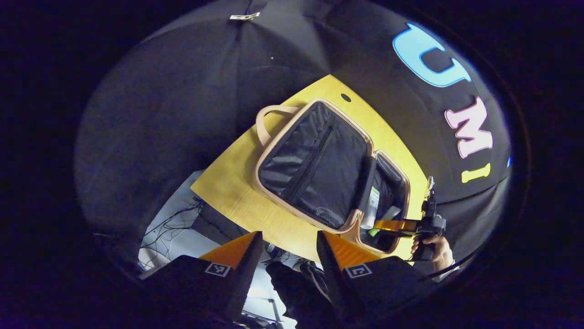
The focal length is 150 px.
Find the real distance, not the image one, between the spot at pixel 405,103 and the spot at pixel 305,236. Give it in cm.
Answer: 68.4 centimetres
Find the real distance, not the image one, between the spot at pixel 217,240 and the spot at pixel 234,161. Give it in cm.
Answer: 47.6 centimetres
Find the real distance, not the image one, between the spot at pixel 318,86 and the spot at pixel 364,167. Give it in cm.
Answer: 39.5 centimetres
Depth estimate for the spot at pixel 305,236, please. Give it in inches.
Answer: 10.9 inches
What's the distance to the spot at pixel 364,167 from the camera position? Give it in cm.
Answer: 34.7 centimetres
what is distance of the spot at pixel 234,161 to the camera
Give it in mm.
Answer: 269 millimetres
